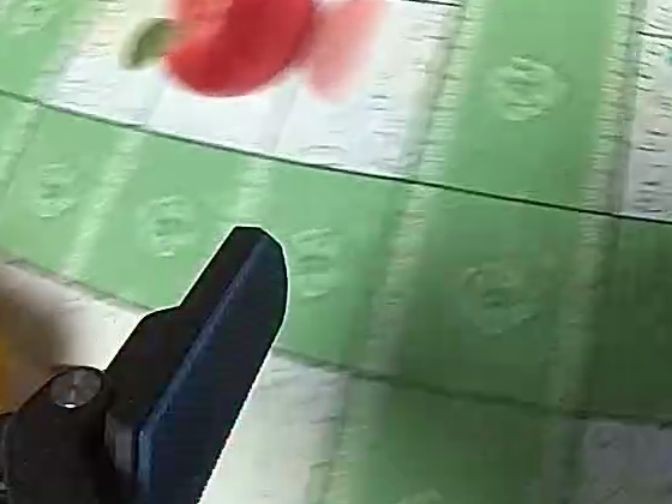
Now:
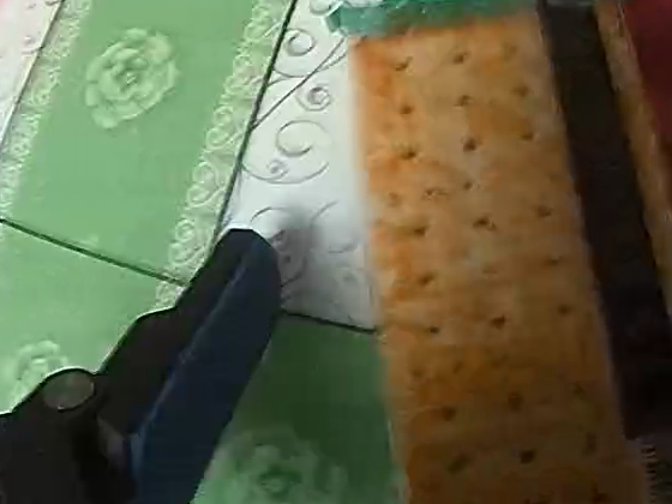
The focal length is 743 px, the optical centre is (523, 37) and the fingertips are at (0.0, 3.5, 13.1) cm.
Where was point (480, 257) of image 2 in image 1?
out of view
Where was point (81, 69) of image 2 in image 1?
[482, 82]
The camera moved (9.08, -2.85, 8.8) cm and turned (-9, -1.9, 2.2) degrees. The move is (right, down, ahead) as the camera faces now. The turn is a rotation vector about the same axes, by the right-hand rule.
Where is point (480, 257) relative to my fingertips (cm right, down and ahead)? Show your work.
Same point in image 1: out of view, so can't triangulate
Depth: about 10.1 cm
Right of the camera = (x - centre x) * depth / focal length = (480 - 523) * 10.1 / 743 = -0.6 cm
Down from the camera = (y - centre y) * depth / focal length = (257 - 37) * 10.1 / 743 = 3.0 cm
From the fingertips = (right, down, depth) - fingertips = (-0.6, 3.0, 10.1) - (0.0, 3.5, 13.1) = (-0.6, -0.5, -3.0) cm
Would the fingertips close on that exact spot? maybe
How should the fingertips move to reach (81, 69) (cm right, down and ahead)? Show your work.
Same point in image 1: (482, 82)
Lens distortion: too large to triangulate
Depth: about 14.2 cm
Right of the camera: about -9.7 cm
Down from the camera: about 0.7 cm
From the fingertips = (right, down, depth) - fingertips = (-9.7, 0.7, 14.2) - (0.0, 3.5, 13.1) = (-9.7, -2.8, 1.1) cm
Would the fingertips close on that exact spot? no
